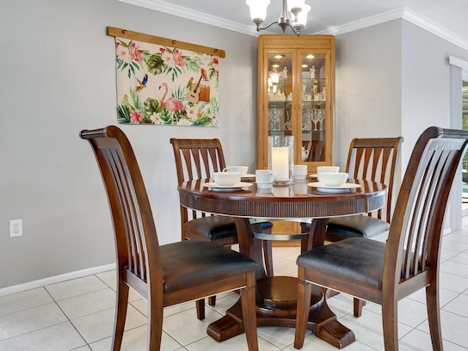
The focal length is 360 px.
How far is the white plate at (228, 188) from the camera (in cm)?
163.5
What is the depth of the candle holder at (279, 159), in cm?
185.8
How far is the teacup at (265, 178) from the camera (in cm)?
166.1
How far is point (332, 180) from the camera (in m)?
1.602
